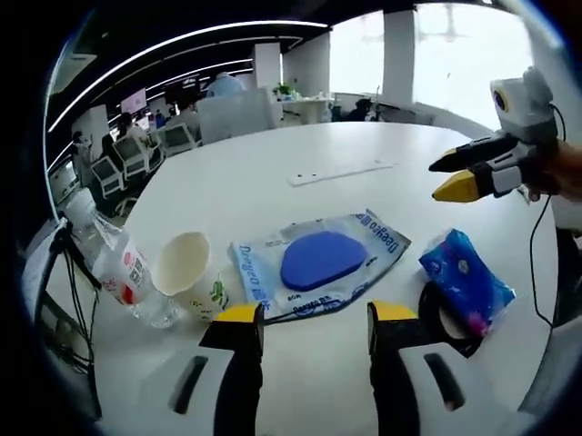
| excess range of the white table @ [273, 173] relative to the paper cup @ [186, 272] | 0.283 metres |
| depth at the blue packet @ [464, 278] | 0.166 metres |
| point [335, 235] camera range | 0.262 metres |
| distance from camera to point [450, 232] | 0.191 metres |
| point [273, 164] depth estimate | 0.491 metres |
| lens-to-point [367, 188] distance | 0.383 metres |
| point [351, 315] range from camera | 0.186 metres |
